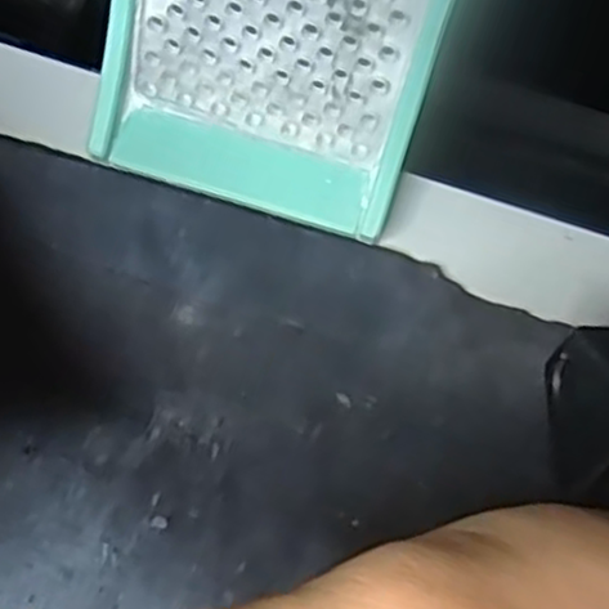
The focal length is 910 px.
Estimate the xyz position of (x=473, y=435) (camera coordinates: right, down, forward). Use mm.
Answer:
(40, 31, 219)

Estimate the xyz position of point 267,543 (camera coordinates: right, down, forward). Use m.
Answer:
(-0.009, 0.055, 0.217)

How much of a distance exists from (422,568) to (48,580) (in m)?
0.125

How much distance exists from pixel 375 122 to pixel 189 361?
0.072 meters

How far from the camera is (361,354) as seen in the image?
0.729 feet

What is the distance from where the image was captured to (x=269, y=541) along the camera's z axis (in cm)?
21.7

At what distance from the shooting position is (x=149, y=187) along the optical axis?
0.224 meters

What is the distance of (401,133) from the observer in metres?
0.207

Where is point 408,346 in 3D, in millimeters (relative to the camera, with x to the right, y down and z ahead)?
(25, 10, 223)

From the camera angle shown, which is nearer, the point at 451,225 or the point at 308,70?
the point at 308,70

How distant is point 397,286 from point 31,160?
9.7 centimetres

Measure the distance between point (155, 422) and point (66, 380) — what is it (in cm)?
2.4

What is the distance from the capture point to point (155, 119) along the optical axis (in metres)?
0.222

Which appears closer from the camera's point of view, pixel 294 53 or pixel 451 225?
pixel 294 53

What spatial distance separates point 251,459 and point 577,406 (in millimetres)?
76

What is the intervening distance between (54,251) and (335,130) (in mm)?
76

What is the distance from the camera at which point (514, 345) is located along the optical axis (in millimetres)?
222

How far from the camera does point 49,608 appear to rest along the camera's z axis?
0.706ft

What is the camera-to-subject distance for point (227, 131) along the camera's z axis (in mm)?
223

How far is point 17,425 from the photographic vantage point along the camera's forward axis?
219 mm

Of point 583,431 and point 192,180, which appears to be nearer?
point 583,431
